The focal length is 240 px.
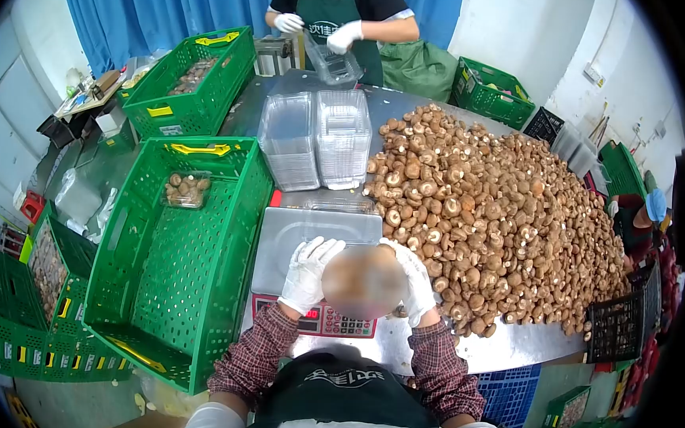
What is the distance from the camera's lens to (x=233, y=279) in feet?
1.602

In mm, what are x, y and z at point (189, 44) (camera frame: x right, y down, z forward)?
(-764, -878, 839)

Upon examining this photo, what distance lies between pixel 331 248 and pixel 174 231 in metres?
0.522

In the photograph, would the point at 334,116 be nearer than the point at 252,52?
Yes

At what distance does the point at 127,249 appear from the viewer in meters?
0.485

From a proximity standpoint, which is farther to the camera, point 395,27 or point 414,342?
point 395,27

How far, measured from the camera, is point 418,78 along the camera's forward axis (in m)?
1.412

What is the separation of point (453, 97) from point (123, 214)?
195.5 cm

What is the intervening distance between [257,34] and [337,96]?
1334 millimetres

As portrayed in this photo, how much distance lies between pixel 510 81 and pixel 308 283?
7.204ft

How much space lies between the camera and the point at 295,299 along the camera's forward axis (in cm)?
39.2

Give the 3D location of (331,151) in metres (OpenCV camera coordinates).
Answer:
(-0.026, -0.148, 0.565)

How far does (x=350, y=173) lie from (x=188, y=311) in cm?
58.7

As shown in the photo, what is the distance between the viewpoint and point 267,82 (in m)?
0.971

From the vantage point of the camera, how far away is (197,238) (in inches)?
24.37

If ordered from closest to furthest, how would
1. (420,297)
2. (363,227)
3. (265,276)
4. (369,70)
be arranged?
1. (420,297)
2. (265,276)
3. (363,227)
4. (369,70)

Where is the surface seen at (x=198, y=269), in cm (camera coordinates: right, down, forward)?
(-39.9, 15.7, 58.4)

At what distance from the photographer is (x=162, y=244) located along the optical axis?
1.963 feet

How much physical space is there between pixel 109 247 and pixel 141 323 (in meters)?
0.248

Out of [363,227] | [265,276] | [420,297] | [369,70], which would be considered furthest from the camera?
[369,70]

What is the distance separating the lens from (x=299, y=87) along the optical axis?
79.5 cm

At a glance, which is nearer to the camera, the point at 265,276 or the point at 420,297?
the point at 420,297

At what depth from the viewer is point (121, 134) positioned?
1363 millimetres
